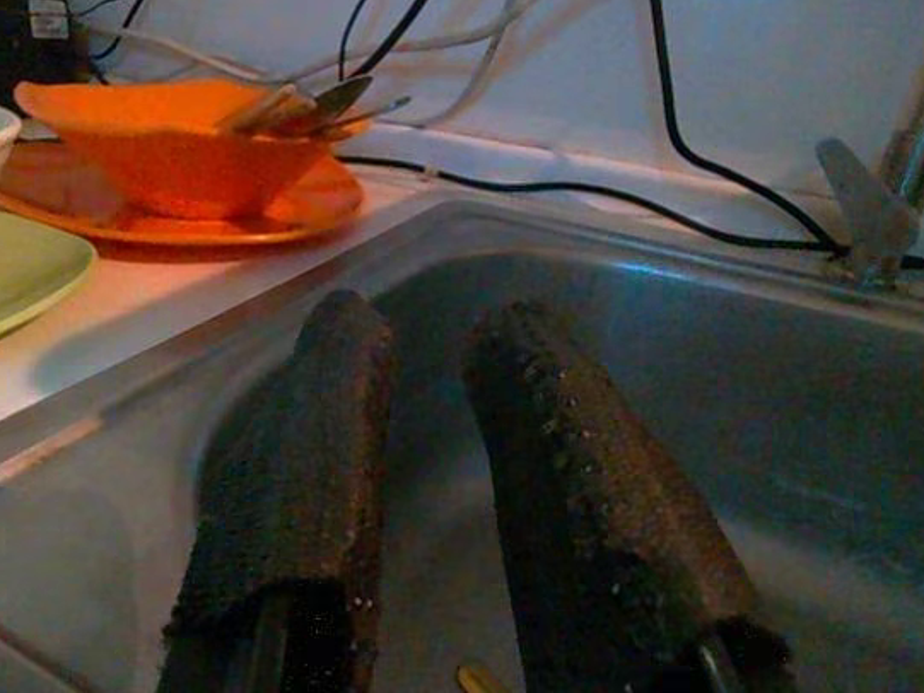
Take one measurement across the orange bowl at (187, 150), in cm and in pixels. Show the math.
Physical span ~ 12.8 cm
Edges: (74, 150), (328, 150)
Apparent span = 328 - 74 = 254 px
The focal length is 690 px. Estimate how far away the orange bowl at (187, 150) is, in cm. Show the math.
Distance = focal length * physical span / apparent span = 690 * 12.8 / 254 = 34.8 cm
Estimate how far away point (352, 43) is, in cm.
53.5
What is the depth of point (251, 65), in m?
0.590
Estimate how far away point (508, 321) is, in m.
0.089
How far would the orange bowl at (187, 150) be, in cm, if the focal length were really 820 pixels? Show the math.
Distance = focal length * physical span / apparent span = 820 * 12.8 / 254 = 41.3 cm
